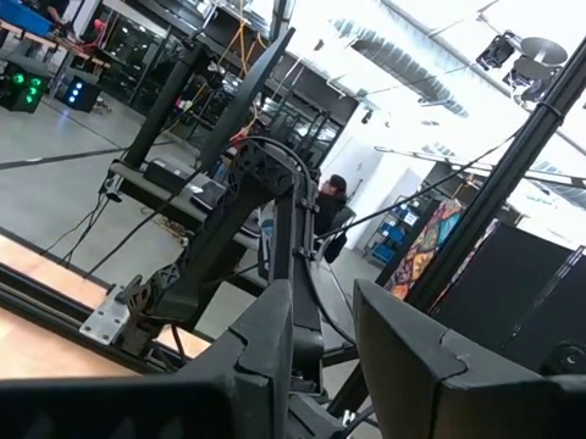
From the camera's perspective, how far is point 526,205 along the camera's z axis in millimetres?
4598

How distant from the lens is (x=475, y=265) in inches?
134.91

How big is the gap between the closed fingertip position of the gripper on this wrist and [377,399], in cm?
3.2

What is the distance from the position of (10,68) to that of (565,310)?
16.851ft

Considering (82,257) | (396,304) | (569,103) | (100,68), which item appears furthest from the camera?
(100,68)

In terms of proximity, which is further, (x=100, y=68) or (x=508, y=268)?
(x=100, y=68)

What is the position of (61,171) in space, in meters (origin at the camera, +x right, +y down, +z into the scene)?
(-1.992, -0.415, 3.353)

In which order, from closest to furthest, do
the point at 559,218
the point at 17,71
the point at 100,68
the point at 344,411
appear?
the point at 344,411 < the point at 17,71 < the point at 559,218 < the point at 100,68

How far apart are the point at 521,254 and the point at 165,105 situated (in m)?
2.988

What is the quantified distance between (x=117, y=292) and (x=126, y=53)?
5.008 meters

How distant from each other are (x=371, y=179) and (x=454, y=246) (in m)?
4.556

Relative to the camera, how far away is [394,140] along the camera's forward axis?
4.962m

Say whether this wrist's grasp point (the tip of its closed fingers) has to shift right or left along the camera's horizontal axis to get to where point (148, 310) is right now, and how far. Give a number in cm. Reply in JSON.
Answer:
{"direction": "left", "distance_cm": 22.8}

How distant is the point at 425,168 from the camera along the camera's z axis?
5018mm

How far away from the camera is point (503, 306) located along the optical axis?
296.7 cm

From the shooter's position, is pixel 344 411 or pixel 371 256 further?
pixel 371 256

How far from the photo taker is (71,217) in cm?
274.3

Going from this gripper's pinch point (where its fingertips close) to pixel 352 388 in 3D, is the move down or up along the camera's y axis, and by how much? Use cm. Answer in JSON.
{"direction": "down", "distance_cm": 26.1}

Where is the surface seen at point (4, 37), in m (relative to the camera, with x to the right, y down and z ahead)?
(-2.719, -1.719, 3.656)

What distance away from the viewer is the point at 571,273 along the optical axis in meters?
2.670

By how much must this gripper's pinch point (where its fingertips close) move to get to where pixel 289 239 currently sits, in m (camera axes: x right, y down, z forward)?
(-0.012, 0.002, 0.333)

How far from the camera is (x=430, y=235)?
13.807 ft

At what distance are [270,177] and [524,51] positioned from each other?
91.72 inches

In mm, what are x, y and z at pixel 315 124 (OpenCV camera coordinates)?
(272, -1153, 4848)

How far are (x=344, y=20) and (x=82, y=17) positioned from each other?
3116 mm

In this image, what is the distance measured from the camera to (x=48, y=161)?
11.090ft

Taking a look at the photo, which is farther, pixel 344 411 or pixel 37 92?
pixel 37 92
